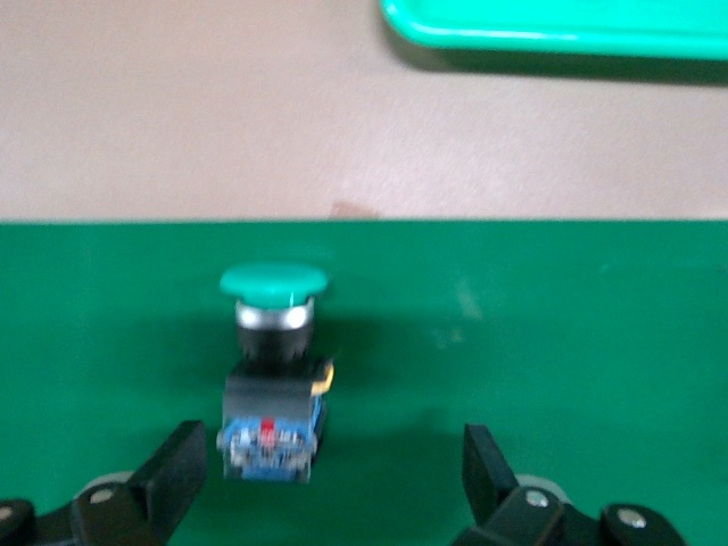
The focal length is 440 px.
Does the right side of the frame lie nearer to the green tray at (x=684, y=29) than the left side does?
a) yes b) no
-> a
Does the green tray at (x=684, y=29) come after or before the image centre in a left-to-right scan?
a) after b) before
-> a
